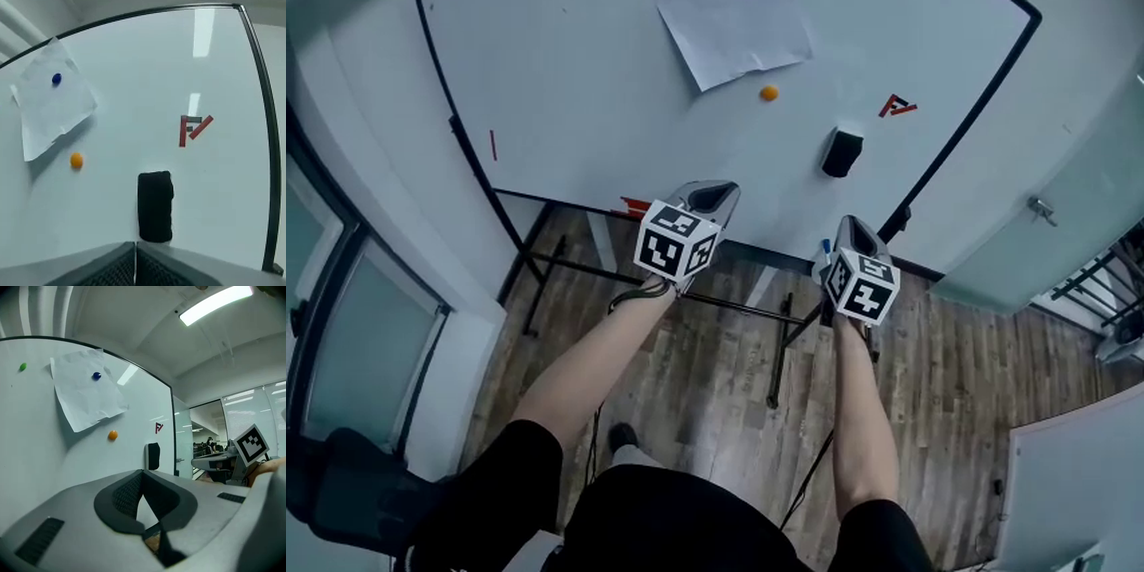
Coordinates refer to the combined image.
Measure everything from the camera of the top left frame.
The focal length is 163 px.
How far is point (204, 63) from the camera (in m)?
0.281
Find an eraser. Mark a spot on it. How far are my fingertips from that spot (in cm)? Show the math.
Where the fingertips would meet: at (124, 236), depth ≈ 10.7 cm
Eraser: at (156, 204), depth ≈ 25.2 cm
Forward = object depth - fingertip depth = 25.2 - 10.7 = 14.5 cm
Right of the fingertips ≈ 4.2 cm
Down from the fingertips ≈ 1.8 cm
Distance = √(forward² + right² + down²) = √(14.5² + 4.2² + 1.8²) = 15.2 cm
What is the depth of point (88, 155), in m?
0.328
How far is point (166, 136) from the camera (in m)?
0.288
